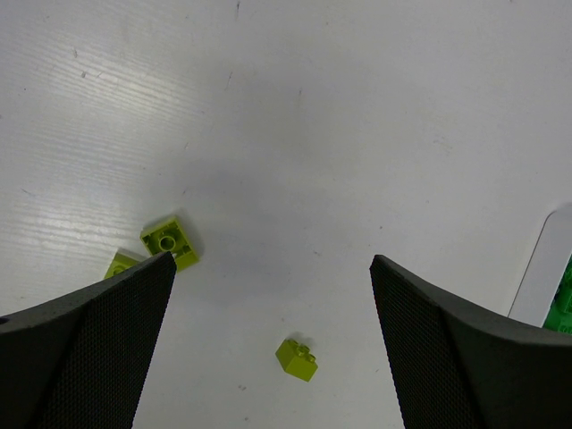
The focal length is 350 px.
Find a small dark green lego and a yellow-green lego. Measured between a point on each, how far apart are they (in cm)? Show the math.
Small dark green lego: pixel (121, 261), depth ≈ 28.7 cm
Yellow-green lego: pixel (297, 361), depth ≈ 34.0 cm
Gap in the image plane ≈ 18.0 cm
Depth gap = 34.0 - 28.7 = 5.3 cm
Straight-line distance = sqrt(gap in the image plane^2 + depth gap^2) = sqrt(18.0^2 + 5.3^2) = 18.8 cm
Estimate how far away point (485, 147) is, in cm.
39.7
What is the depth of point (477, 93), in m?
0.377
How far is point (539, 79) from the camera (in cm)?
40.1
